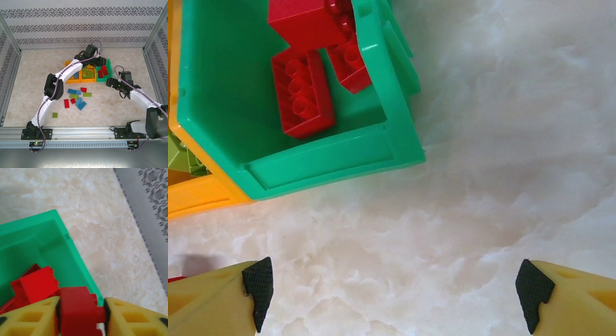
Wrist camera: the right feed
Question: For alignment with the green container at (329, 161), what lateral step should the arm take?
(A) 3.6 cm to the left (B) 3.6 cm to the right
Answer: (A) 3.6 cm to the left

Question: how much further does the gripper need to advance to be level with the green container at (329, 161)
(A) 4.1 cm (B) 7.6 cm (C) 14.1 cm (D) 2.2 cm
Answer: (B) 7.6 cm

